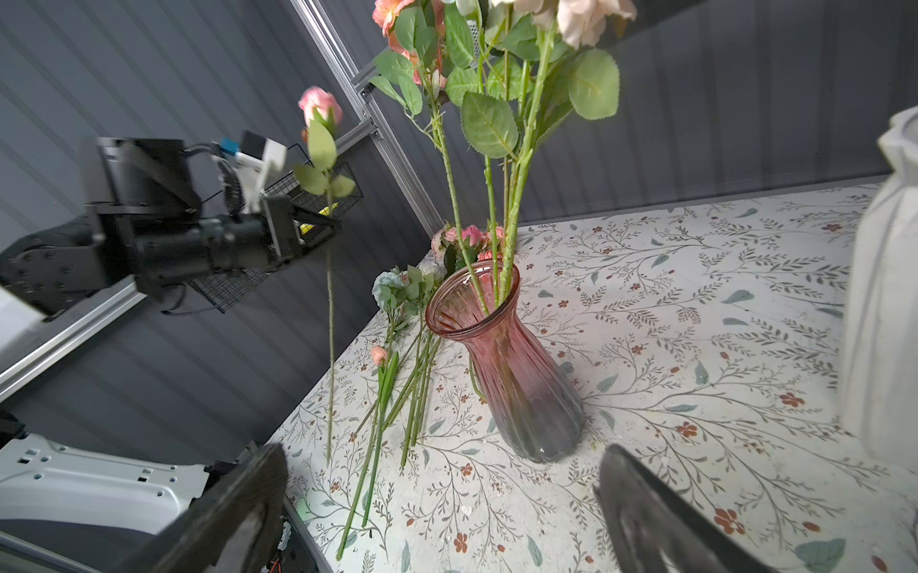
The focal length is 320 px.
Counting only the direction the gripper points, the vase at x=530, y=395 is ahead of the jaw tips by 0.178 metres.
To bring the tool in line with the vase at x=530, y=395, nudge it right.
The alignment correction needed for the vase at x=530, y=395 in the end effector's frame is 0.092 metres right and 0.156 metres down.
